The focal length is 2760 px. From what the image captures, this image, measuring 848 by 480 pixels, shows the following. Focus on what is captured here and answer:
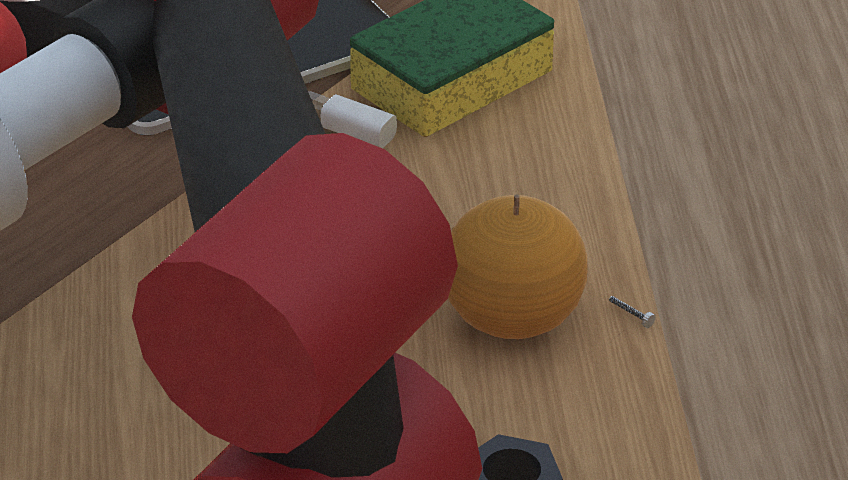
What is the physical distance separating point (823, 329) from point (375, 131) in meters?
0.949

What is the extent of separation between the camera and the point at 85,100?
121.0 cm

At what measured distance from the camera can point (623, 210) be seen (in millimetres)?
1341

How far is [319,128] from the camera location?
3.337 ft

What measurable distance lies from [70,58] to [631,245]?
28.9 centimetres

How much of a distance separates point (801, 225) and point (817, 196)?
4.5 cm

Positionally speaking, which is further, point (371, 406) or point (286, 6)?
point (286, 6)

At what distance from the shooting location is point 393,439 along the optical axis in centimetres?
91.3

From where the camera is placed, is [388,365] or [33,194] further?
[33,194]

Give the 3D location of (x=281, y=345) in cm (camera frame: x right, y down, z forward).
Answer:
(-4.4, 3.2, 84.8)

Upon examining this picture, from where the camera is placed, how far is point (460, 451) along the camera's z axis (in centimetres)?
93.9

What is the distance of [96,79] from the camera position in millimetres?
1213

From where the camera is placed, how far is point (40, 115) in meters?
1.195

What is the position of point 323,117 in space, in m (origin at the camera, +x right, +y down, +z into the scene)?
(-0.051, -0.062, 1.385)

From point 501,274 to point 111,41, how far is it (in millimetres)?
201

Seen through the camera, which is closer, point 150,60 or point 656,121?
point 150,60

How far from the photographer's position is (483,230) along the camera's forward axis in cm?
123.5
